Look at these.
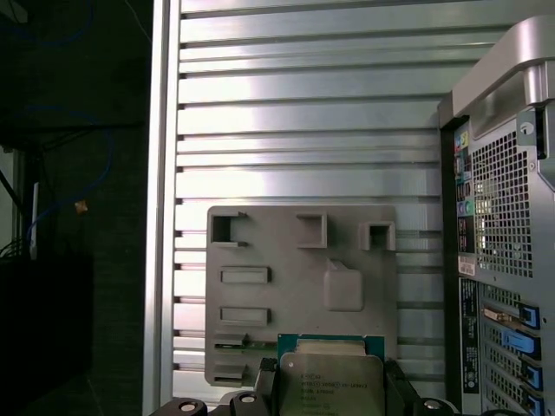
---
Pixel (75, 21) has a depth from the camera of 53.1 inches.
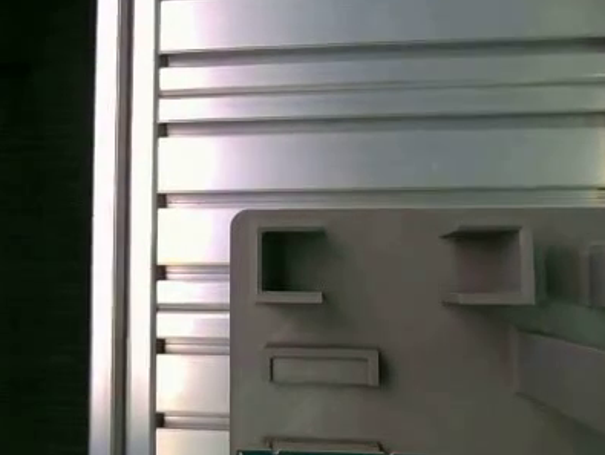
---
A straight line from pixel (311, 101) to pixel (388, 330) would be 5.1 inches long.
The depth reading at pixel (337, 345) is 12.6 inches.
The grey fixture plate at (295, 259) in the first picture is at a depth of 15.5 inches.
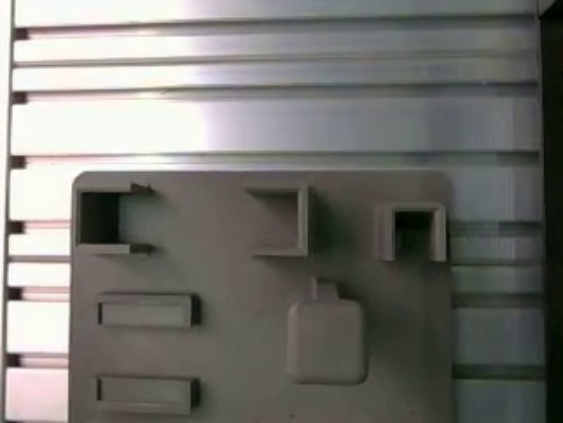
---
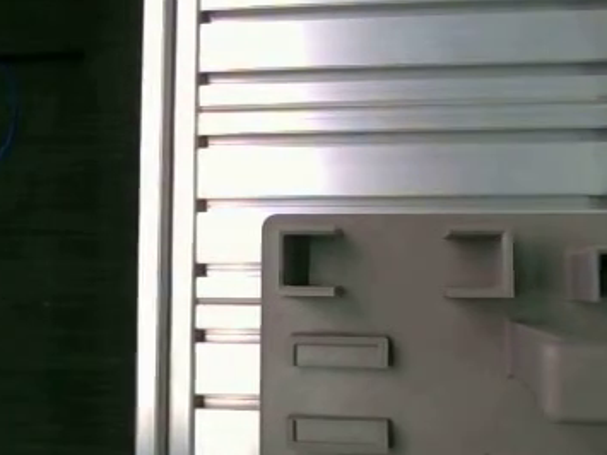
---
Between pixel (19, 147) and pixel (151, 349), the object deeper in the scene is pixel (19, 147).
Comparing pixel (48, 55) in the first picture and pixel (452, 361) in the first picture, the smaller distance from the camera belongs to pixel (452, 361) in the first picture.
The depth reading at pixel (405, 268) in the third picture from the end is 12.8 inches.
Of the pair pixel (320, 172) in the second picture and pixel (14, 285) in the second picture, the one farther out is pixel (14, 285) in the second picture.
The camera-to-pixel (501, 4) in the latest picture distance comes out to 15.8 inches.
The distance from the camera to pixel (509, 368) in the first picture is 11.7 inches.
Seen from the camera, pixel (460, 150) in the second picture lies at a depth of 13.2 inches.
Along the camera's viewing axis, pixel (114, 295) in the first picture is 50.3 inches out.
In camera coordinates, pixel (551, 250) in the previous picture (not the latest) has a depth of 14.7 inches.
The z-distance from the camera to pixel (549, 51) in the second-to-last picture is 14.8 inches.
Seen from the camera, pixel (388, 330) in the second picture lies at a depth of 12.7 inches.
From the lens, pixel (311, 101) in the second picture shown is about 13.2 inches away.
